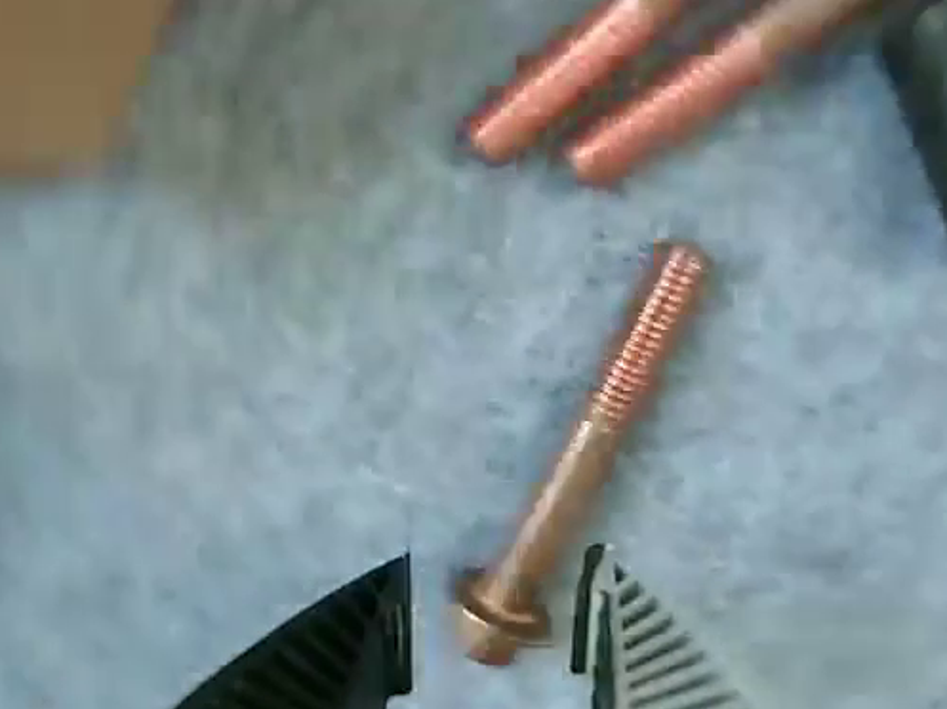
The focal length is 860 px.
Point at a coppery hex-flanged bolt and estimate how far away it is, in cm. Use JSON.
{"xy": [503, 614], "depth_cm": 14.5}
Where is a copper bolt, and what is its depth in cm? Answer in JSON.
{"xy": [580, 60], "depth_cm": 11.6}
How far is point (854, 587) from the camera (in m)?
0.14
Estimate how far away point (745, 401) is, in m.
0.14
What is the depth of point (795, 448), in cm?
13.6
